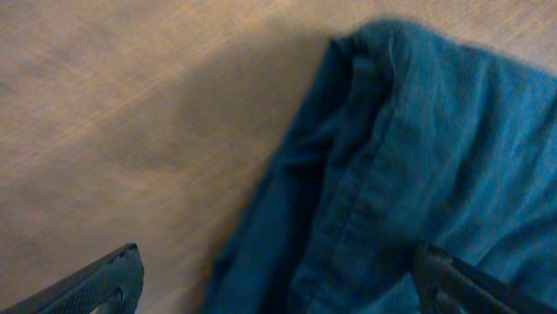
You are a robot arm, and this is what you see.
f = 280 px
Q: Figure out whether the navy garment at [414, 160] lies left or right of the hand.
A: right
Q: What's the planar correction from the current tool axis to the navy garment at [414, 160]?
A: right 2.0in, up 1.0in
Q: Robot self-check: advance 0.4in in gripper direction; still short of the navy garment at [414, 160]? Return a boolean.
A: true
